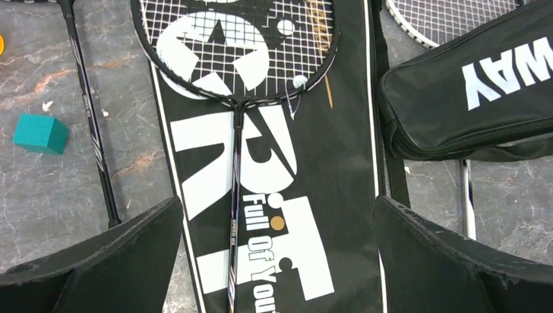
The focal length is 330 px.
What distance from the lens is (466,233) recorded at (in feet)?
1.001

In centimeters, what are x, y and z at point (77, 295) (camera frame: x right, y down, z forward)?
(-4.4, 3.0, 7.1)

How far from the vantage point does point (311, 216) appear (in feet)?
0.913

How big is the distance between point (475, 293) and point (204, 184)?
22.6 cm

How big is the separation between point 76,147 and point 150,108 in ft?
0.224

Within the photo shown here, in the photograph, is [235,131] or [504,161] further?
[504,161]

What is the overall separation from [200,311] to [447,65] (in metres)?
0.330

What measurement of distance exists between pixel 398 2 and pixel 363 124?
169mm

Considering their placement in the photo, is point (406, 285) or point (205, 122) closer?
point (406, 285)

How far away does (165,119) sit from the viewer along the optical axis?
28.4cm

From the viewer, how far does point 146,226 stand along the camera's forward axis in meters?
0.108

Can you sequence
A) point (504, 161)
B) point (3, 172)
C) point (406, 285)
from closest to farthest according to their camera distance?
point (406, 285) < point (3, 172) < point (504, 161)

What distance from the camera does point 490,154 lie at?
331 mm

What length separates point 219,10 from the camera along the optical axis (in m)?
0.322

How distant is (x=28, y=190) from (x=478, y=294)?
1.016 ft

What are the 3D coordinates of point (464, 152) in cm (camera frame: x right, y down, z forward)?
(18.3, -0.4, 31.4)

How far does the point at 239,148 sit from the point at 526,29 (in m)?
0.359

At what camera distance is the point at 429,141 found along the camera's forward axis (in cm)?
30.2

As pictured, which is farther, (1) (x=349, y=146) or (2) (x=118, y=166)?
(1) (x=349, y=146)

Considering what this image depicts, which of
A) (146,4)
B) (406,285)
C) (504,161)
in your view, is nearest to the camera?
(406,285)

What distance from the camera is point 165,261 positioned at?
4.95 inches

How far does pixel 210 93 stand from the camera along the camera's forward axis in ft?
0.945

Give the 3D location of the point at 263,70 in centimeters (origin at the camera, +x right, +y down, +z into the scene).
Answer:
(-1.2, -8.1, 31.3)
